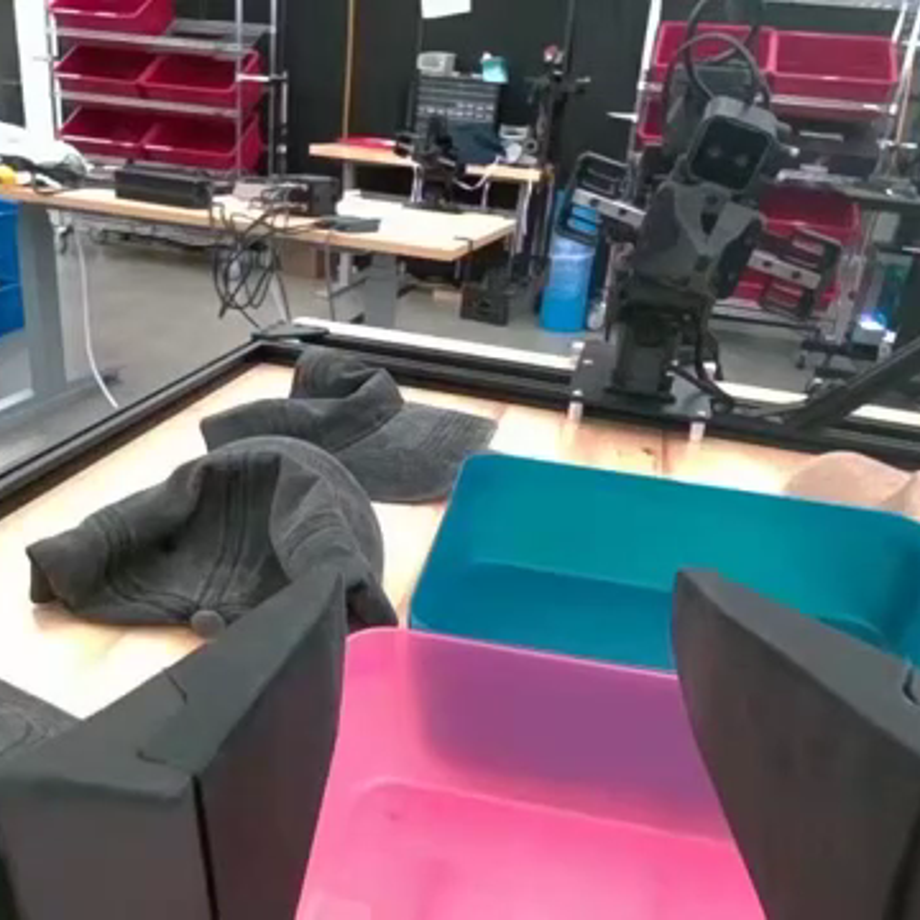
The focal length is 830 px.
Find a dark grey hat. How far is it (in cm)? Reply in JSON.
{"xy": [195, 548], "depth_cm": 43.7}
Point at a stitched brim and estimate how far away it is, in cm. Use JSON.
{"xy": [407, 458], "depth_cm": 60.8}
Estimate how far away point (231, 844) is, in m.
0.065
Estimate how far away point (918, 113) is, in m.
3.670
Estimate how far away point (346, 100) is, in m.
4.500
